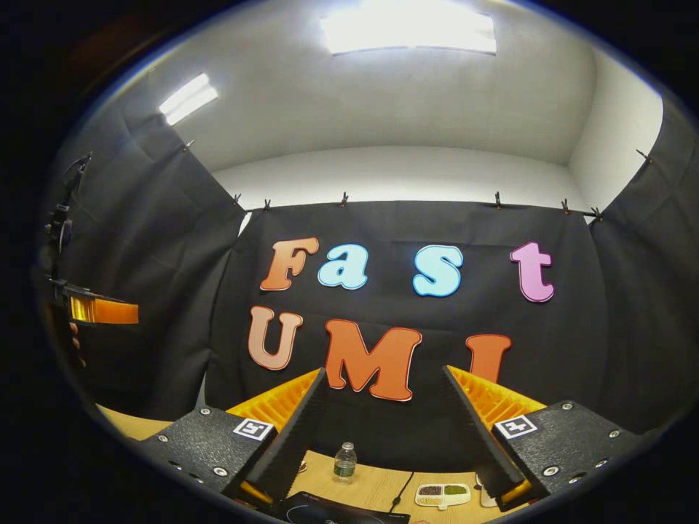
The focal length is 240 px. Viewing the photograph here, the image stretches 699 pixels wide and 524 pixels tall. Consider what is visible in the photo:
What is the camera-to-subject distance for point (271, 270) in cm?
103.2

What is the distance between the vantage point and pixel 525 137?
146.0cm

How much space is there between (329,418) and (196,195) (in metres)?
1.283

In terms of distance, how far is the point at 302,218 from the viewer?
115.4 centimetres

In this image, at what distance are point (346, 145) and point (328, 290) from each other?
2119 millimetres

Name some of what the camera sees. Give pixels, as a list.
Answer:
- water bottle (344, 463)
- cooktop (335, 511)

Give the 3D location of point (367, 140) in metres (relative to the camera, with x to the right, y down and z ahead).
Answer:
(0.141, -1.467, 2.174)

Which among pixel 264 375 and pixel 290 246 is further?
pixel 290 246

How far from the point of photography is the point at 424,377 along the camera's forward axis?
0.631 meters

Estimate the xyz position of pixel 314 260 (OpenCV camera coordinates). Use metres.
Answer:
(-0.147, -0.005, 0.978)

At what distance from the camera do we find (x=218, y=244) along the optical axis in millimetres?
1120

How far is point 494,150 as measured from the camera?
181.0 centimetres

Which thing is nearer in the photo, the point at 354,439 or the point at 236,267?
the point at 354,439

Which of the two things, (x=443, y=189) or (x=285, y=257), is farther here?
(x=443, y=189)

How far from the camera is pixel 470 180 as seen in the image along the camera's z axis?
1.729m

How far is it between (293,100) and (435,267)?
6.930 feet

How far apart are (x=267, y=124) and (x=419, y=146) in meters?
1.648

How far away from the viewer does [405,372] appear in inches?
25.73
